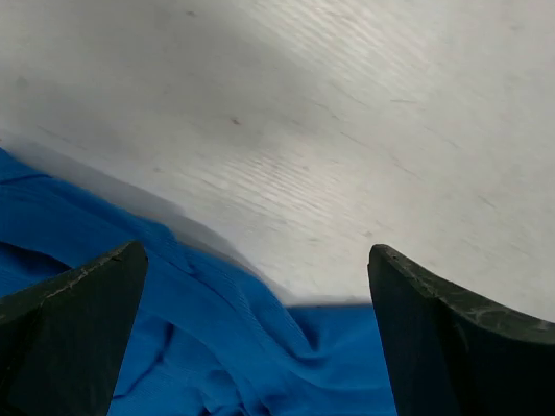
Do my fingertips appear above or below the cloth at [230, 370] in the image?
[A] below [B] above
[B]
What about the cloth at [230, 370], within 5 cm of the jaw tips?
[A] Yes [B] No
[B]
